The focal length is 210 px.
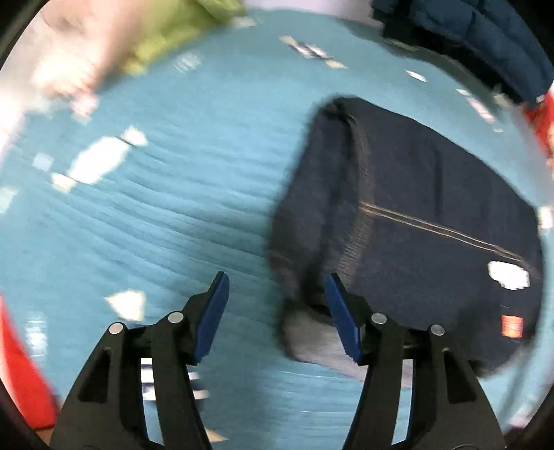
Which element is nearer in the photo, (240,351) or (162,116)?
(240,351)

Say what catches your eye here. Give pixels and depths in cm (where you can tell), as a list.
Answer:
- teal-covered worktop (145, 221): 19.0 cm
- folded navy sweater (415, 214): 18.8 cm
- lime-green garment (166, 37)

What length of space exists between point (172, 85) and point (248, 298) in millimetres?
364

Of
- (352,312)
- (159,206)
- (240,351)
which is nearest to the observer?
(352,312)

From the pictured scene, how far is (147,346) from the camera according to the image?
6.3 cm

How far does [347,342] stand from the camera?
7.3 cm

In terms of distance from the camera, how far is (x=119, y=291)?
6.40 inches

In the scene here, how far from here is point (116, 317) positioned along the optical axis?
0.503 feet

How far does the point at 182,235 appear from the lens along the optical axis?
186 mm

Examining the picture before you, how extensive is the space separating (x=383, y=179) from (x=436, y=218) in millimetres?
78

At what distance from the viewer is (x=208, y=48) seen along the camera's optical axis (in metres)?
0.348

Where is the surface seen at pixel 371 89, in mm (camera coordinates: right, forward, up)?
(165, 288, 234)

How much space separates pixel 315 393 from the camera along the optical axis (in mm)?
138

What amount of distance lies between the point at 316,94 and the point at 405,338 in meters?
0.314

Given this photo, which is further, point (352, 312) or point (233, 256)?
point (233, 256)

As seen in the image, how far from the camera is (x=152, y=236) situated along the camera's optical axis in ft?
0.606

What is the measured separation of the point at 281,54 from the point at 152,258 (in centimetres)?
41.9

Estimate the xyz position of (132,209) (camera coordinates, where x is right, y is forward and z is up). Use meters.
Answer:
(-0.158, 0.195, 0.016)
